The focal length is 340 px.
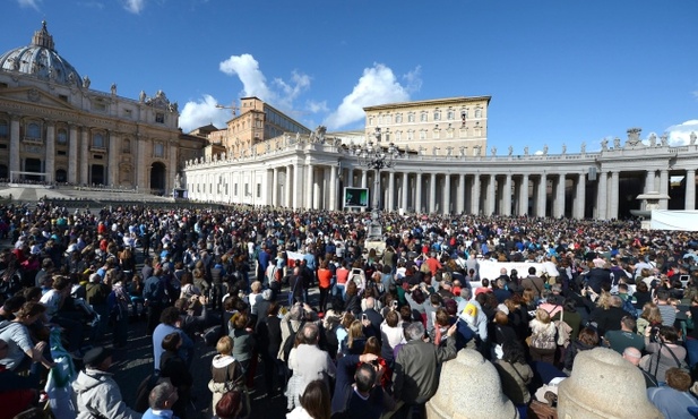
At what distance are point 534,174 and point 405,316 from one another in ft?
151

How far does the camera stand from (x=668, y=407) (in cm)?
304

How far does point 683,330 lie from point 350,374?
6455mm

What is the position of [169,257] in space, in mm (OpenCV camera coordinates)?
(-5076, 1357, 9562)

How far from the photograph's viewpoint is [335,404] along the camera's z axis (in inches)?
132

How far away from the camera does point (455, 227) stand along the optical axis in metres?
22.2

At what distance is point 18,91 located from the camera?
52531 millimetres

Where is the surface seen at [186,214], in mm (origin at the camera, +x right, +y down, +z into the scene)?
(-10861, 339, 22594)

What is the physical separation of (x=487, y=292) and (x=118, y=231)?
52.0ft

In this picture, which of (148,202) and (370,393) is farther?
(148,202)

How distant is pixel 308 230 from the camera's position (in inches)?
725

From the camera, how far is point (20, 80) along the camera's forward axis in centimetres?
5481

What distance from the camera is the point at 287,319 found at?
4910mm

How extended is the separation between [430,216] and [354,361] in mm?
30441

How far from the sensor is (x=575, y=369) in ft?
8.60

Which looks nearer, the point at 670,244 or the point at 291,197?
the point at 670,244

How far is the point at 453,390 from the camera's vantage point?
2586mm

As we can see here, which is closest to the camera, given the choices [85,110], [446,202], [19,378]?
[19,378]

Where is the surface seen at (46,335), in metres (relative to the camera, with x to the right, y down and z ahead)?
(-3.45, 1.44, 3.87)

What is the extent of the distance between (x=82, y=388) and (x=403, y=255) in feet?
35.8

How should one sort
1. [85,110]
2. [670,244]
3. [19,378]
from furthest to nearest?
1. [85,110]
2. [670,244]
3. [19,378]

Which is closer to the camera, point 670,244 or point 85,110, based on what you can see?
point 670,244

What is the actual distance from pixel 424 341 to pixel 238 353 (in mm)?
2345
